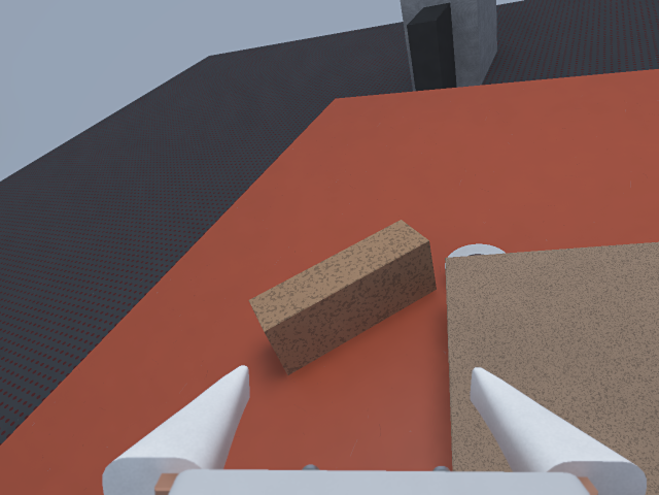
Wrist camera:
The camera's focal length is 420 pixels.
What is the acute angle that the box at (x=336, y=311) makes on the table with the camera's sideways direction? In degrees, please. 26
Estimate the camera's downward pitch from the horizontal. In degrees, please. 37
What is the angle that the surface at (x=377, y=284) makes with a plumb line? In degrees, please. 0
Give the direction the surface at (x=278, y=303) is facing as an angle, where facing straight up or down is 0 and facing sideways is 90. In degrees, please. 0
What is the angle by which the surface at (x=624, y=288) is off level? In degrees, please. 0
